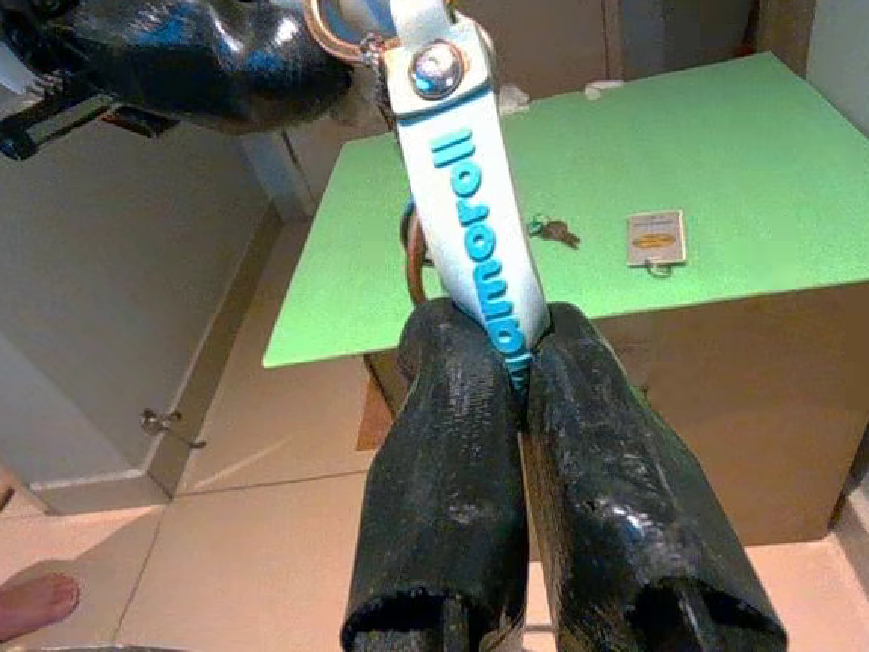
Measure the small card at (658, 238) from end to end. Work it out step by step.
True size ≈ 4.9 cm
Edge pixels: (627, 238), (683, 238)
Size in the image = 683 - 627 = 56 px
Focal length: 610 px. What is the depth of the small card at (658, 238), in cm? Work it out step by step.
Depth = focal length × true size / size in the image = 610 × 4.9 / 56 = 53.4 cm
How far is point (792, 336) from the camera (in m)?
0.532
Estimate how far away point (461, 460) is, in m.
0.063
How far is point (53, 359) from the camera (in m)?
0.949
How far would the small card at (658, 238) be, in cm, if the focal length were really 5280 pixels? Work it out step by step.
Depth = focal length × true size / size in the image = 5280 × 4.9 / 56 = 462.0 cm
